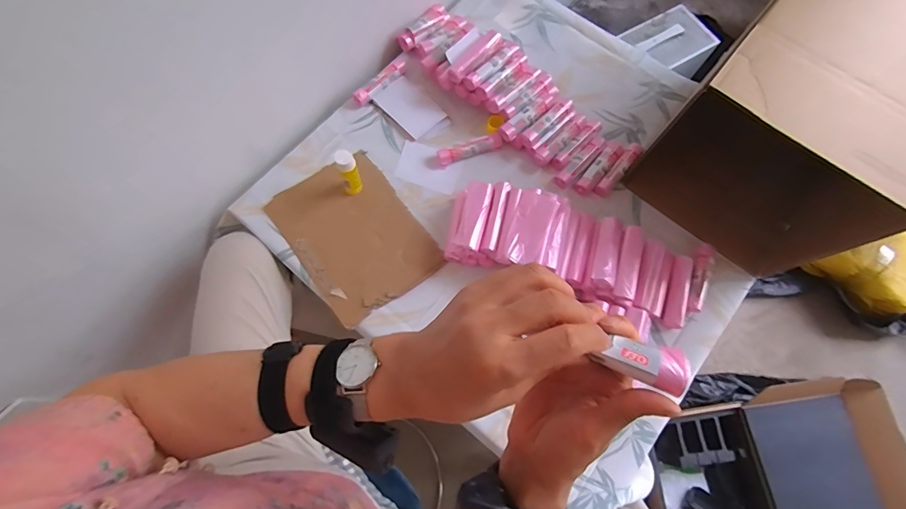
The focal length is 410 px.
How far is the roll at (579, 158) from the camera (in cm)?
76.2
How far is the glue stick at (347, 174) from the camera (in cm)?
67.1
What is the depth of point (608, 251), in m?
0.66
